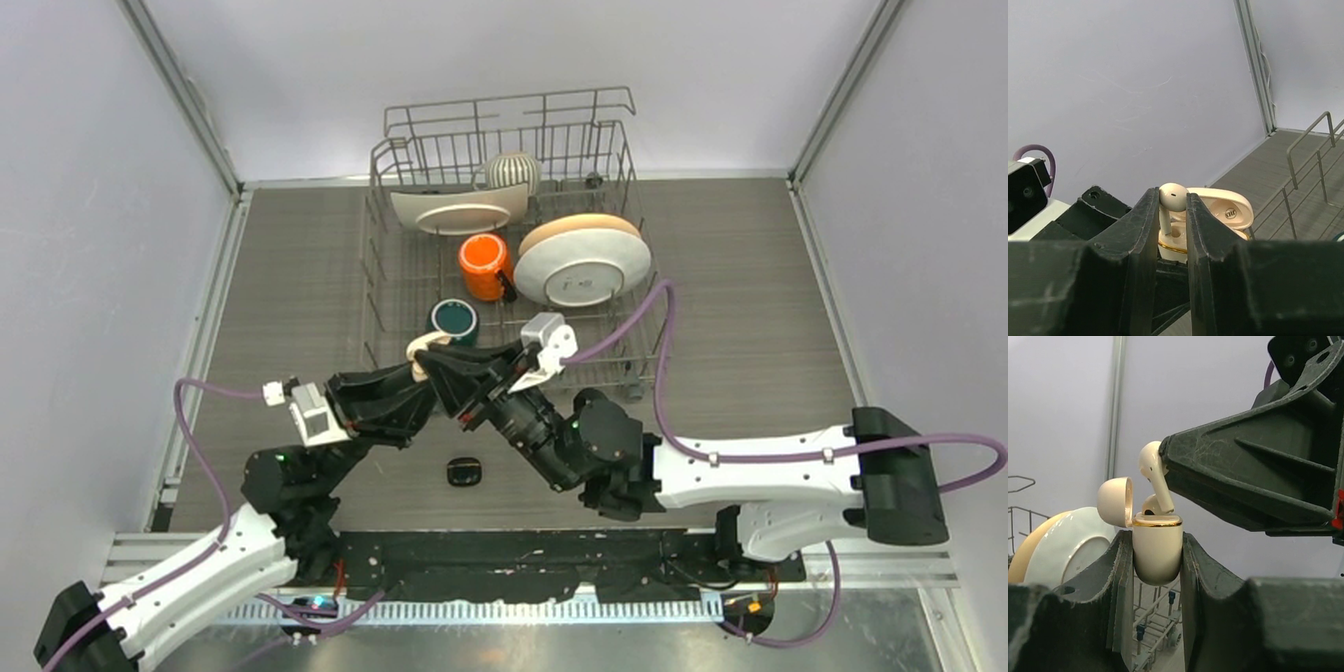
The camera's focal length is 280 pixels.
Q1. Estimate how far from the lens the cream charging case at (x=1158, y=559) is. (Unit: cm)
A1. 11.3

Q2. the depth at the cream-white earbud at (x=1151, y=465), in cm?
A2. 11.6

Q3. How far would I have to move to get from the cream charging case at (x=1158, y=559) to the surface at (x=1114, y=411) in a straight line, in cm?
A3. 93.1

